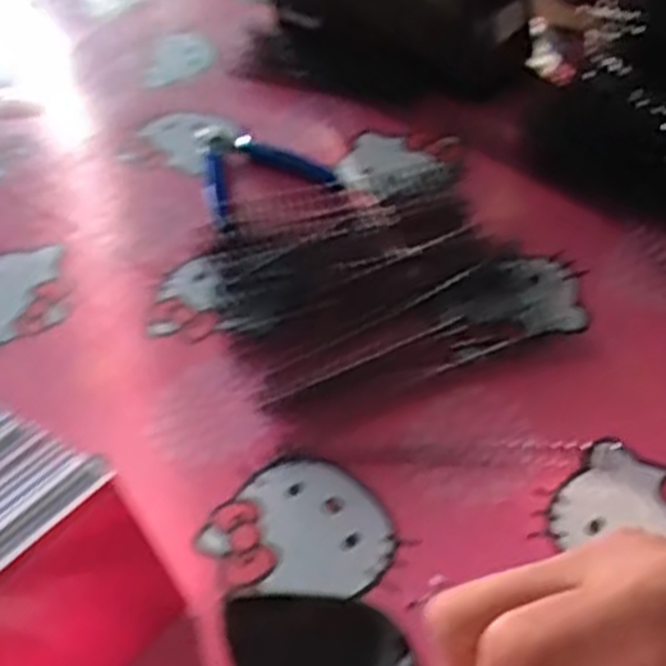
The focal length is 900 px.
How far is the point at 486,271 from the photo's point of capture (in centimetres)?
48.2

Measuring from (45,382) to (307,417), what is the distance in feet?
0.491

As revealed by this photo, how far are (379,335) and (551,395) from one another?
93 millimetres

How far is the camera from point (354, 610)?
1.162 feet

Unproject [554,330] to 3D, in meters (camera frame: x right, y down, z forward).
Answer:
(0.116, -0.001, 0.467)

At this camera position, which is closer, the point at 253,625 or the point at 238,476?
the point at 253,625

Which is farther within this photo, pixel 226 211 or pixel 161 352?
pixel 226 211

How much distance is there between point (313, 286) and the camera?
1.603 feet

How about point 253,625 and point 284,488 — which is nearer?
point 253,625

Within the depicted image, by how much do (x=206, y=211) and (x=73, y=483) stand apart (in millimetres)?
258

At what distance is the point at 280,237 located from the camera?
0.523 metres

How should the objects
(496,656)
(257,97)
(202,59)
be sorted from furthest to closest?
(202,59) → (257,97) → (496,656)

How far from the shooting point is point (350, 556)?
39.5 centimetres

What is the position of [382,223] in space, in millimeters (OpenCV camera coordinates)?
(29, -64, 516)

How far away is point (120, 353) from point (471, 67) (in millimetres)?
302

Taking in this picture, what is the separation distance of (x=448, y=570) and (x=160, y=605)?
0.120 metres

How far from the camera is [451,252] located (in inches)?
19.04

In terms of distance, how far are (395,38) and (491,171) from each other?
13.7 cm

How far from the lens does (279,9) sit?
2.311 feet

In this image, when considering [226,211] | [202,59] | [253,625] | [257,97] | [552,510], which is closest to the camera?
[253,625]

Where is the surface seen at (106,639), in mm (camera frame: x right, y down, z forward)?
(-88, 120, 359)

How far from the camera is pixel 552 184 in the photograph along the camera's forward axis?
549 mm

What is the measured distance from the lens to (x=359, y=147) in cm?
60.1
